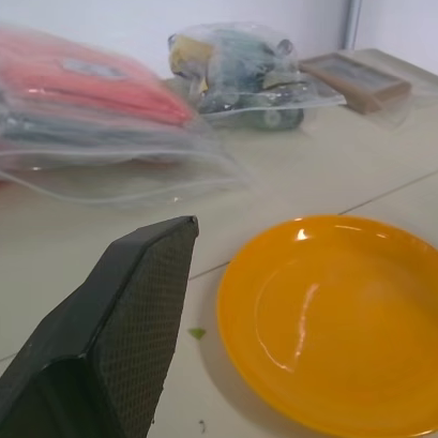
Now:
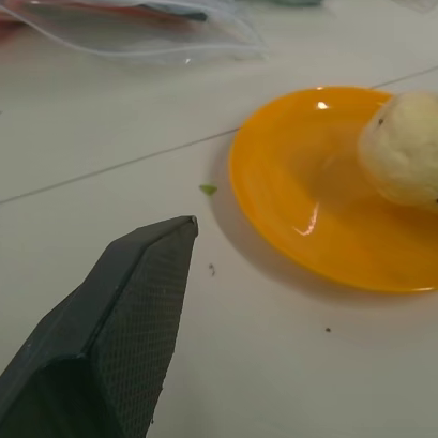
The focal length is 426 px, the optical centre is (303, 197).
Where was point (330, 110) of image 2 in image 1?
[310, 239]
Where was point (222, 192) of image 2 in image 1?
[210, 334]
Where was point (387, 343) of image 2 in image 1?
out of view
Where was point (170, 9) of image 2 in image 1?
[159, 153]
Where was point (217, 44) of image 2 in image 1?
[204, 177]
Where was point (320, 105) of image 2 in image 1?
[300, 236]
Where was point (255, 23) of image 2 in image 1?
[238, 151]
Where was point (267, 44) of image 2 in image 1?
[250, 172]
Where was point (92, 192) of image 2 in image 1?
hidden
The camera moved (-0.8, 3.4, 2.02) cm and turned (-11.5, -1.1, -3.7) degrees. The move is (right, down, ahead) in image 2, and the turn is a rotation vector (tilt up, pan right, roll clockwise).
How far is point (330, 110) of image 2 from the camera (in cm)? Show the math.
Same point in image 1: (310, 239)
Lens distortion: small
Without the rotation = (310, 239) rotated by (11.5, 1.1, 3.7) degrees = (318, 154)
Shift in y = 154 - 110 = 44 px
Pixels from centre = 154 - 197 = -43 px
Depth = (focal length * move down - pixels from centre * move ahead) / shift = (426 * 3.4 - (-43) * 2.02) / 44 = (1448.4 - (-86.86)) / 44 = 1535.26 / 44 = 34.9 cm
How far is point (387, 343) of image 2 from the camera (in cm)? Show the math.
Same point in image 1: out of view, so can't triangulate
Estimated depth ~ 22.3 cm
